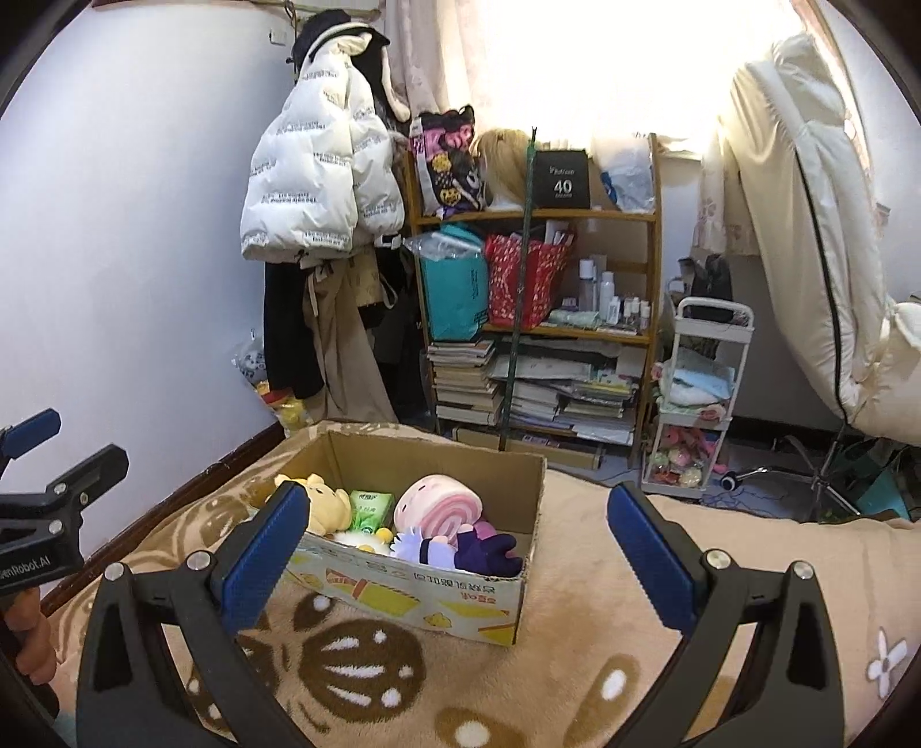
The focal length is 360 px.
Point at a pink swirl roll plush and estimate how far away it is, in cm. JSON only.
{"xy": [436, 504], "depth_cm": 29.4}
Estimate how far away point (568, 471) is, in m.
1.053
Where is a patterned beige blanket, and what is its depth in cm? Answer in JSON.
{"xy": [593, 645], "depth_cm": 22.9}
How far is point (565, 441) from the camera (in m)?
1.104
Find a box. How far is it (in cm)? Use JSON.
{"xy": [459, 603], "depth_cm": 22.0}
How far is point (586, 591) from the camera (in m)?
0.283
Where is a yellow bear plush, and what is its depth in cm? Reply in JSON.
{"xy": [331, 507], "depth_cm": 30.1}
